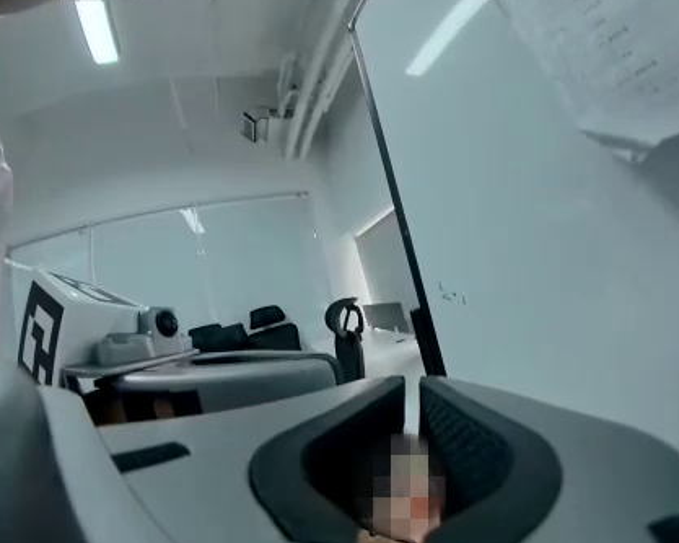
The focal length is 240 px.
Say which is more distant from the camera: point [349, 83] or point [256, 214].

Point [256, 214].

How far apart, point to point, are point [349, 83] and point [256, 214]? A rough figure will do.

158 cm.

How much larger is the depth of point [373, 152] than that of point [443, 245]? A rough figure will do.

158 cm.

